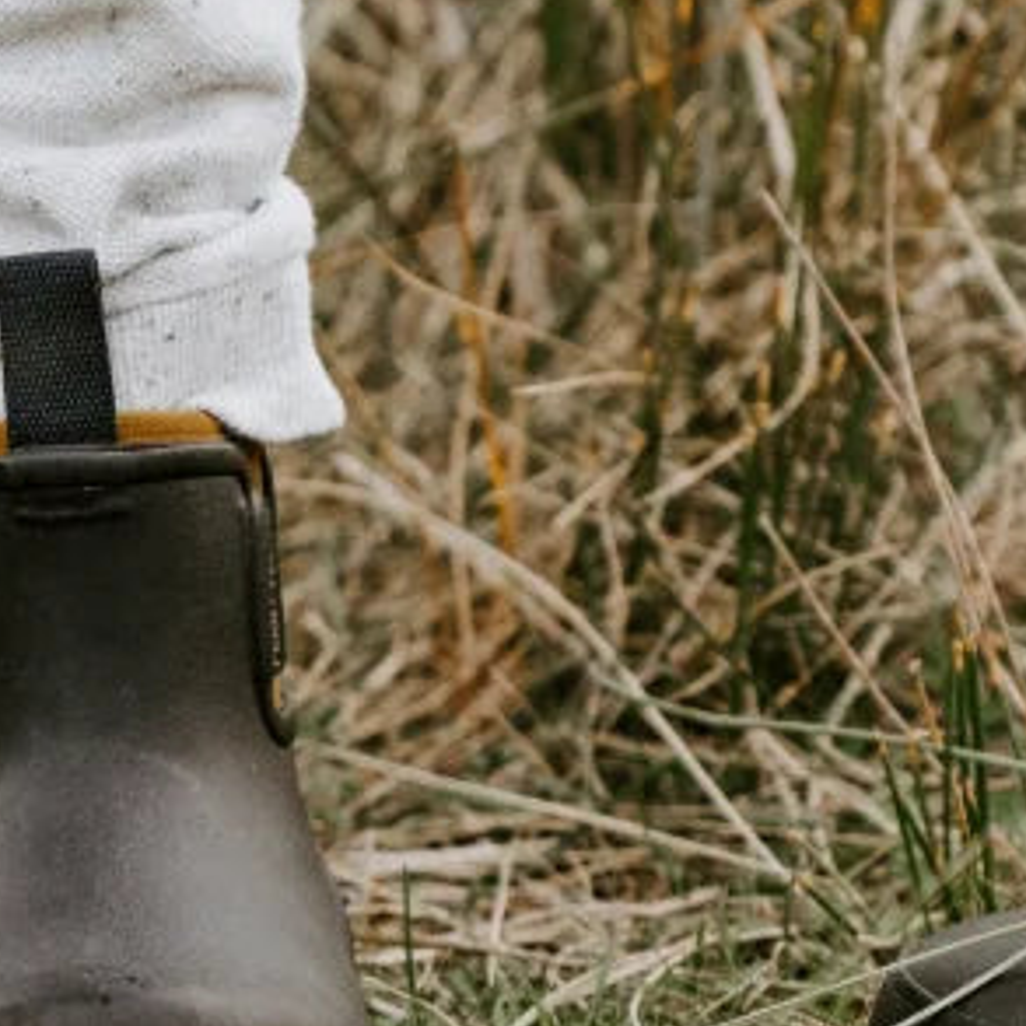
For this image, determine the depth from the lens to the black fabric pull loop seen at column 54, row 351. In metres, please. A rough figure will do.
1.15 m
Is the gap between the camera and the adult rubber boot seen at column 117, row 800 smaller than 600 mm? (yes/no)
no
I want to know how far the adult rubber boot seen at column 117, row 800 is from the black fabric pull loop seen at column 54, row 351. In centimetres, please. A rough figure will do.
10 cm
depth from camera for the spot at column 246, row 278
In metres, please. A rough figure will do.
1.16 m
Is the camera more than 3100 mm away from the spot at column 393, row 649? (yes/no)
no
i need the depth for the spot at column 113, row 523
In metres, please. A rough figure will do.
1.16 m
